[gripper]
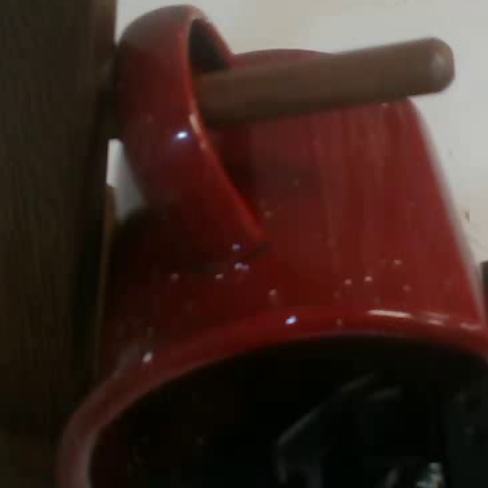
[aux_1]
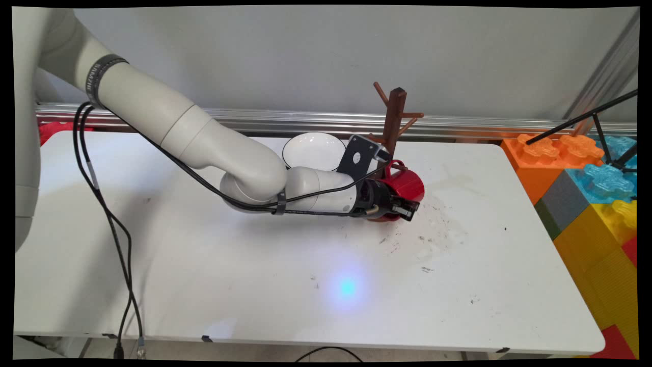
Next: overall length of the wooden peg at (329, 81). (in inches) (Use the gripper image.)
1.7
